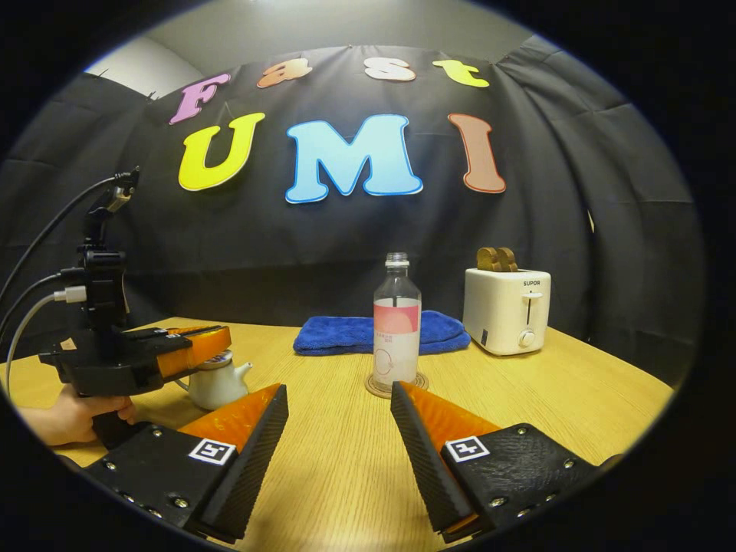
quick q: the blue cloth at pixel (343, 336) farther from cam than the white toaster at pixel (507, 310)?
Yes.

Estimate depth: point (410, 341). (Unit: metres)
0.282 m.

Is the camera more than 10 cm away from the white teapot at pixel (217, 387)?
Yes.

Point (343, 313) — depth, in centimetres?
60.5 cm.

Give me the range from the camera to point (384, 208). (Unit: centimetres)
58.1 cm.

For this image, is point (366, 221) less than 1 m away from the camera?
Yes.

